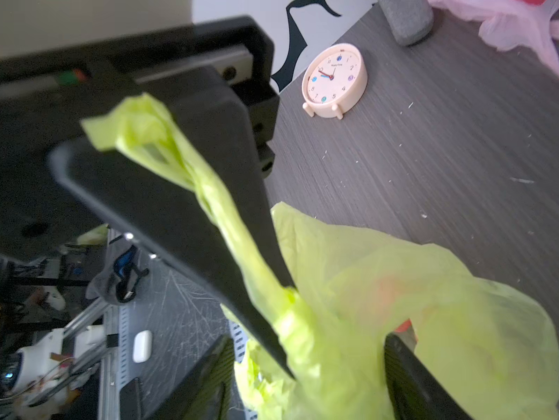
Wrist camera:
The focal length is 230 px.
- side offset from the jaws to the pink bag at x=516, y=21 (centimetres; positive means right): +26
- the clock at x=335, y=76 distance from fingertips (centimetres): 45
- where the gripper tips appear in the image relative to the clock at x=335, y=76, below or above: below
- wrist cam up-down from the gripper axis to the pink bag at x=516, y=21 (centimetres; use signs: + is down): -16
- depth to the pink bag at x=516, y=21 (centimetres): 31
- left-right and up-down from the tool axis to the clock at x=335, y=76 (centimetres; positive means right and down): (+3, -10)
